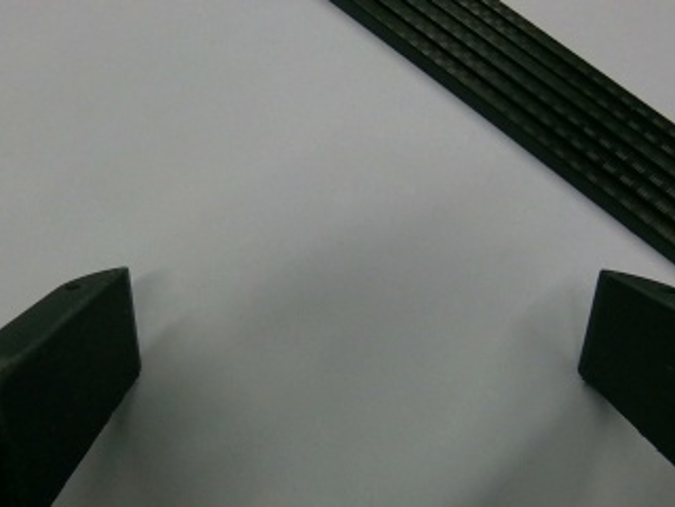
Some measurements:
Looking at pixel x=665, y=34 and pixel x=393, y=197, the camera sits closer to pixel x=393, y=197.
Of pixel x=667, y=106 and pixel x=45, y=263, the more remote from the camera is pixel x=667, y=106.
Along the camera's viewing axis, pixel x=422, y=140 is 12.5 centimeters out.
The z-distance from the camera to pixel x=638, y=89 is 13.6 centimeters.
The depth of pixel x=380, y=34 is 14.2 centimeters.
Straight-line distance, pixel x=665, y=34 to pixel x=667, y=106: 3.1 centimeters.
